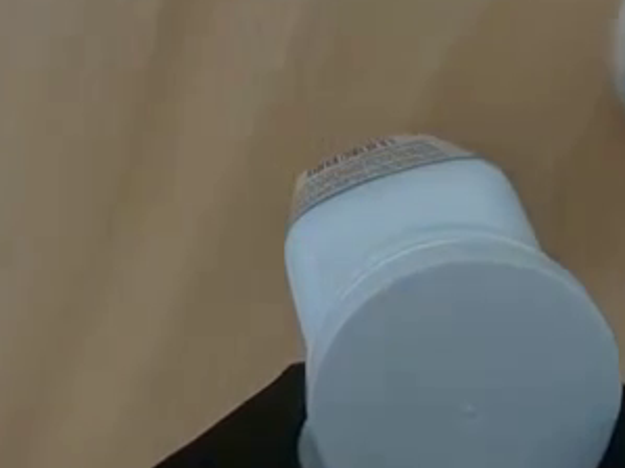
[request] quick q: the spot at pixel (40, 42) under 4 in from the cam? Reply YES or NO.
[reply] NO
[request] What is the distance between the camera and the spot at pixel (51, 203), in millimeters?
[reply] about 164 mm
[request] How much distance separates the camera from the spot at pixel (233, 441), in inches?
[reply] about 3 in
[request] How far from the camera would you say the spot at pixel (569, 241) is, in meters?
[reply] about 0.15 m
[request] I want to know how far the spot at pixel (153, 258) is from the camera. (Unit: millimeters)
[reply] about 165 mm
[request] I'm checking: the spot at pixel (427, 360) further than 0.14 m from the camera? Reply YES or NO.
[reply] NO
